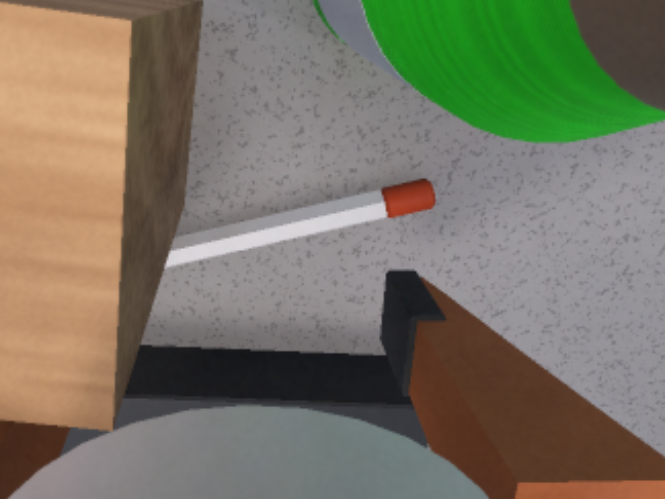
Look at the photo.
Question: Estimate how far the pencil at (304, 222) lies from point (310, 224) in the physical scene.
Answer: About 0.002 m apart.

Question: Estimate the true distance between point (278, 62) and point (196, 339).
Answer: Looks like 0.091 m.

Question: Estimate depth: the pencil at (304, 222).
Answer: I'd say 0.150 m.

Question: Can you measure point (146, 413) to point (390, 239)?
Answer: About 0.087 m.

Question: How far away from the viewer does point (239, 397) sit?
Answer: Around 0.157 m.

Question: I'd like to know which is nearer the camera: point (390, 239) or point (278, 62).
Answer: That's point (278, 62).

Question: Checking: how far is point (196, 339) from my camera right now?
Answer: Roughly 0.173 m from the viewpoint.

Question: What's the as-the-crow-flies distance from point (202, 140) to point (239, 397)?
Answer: It comes to 0.074 m.

